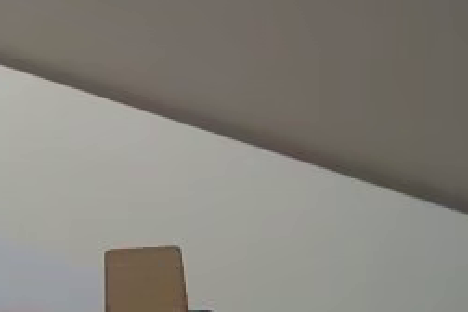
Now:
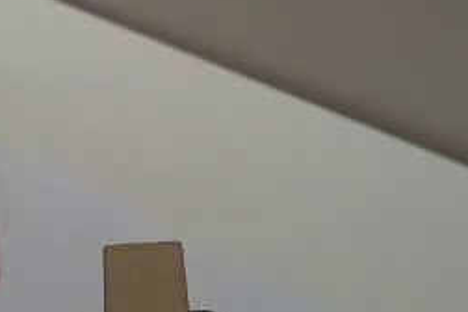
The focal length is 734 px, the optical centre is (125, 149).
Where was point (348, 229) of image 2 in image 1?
[60, 184]
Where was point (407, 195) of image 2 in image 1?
[115, 152]
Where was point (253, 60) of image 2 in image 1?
out of view
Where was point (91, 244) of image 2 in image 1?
out of view
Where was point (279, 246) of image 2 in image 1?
out of view
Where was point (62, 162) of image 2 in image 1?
out of view
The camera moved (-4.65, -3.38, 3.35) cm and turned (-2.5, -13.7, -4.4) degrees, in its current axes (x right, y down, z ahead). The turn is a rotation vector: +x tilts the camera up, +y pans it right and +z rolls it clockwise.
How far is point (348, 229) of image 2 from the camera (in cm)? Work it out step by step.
In image 1: (60, 184)
Lens distortion: small
Without the rotation = (60, 184) rotated by (2.5, 13.7, 4.4) degrees = (235, 154)
Shift in x = 235 - 348 = -113 px
Pixels from centre = 235 - 125 = 110 px
Depth = (focal length × move right - pixels from centre × move ahead) / shift = (734 × (-4.65) - 110 × 3.35) / (-113) = (-3413.1 - 368.5) / (-113) = -3781.6 / (-113) = 33.5 cm
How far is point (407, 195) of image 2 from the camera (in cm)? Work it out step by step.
In image 1: (115, 152)
Lens distortion: small
Without the rotation = (115, 152) rotated by (2.5, 13.7, 4.4) degrees = (294, 126)
Shift in x = 294 - 407 = -113 px
Pixels from centre = 294 - 125 = 169 px
Depth = (focal length × move right - pixels from centre × move ahead) / shift = (734 × (-4.65) - 169 × 3.35) / (-113) = (-3413.1 - 566.15) / (-113) = -3979.25 / (-113) = 35.2 cm
